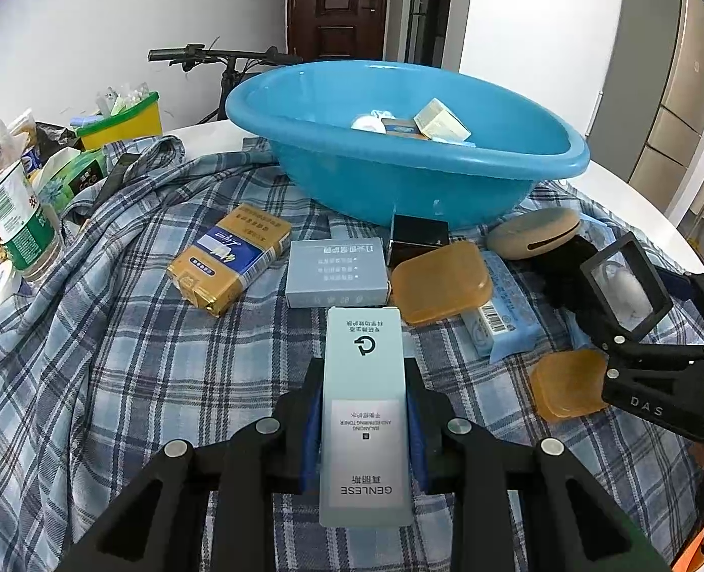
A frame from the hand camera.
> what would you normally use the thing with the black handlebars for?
riding around
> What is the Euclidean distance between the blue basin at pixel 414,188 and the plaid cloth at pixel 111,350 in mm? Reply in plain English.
In the real scene, the blue basin at pixel 414,188 and the plaid cloth at pixel 111,350 are separated by 238 mm, point to point.
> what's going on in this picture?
a black gripper is holding a pale box over a table covered in a plaid cloth, with small boxes, packs, soap-like bars and a big blue basin around it.
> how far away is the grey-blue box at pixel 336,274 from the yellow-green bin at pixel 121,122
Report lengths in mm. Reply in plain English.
Taking depth into account, the yellow-green bin at pixel 121,122 and the grey-blue box at pixel 336,274 are 399 mm apart.
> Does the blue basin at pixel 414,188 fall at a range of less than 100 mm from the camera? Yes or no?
no
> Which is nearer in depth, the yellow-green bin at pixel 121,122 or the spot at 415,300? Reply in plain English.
From the camera's viewpoint, the closer of the yellow-green bin at pixel 121,122 and the spot at 415,300 is the spot at 415,300.
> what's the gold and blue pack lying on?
the checked cloth
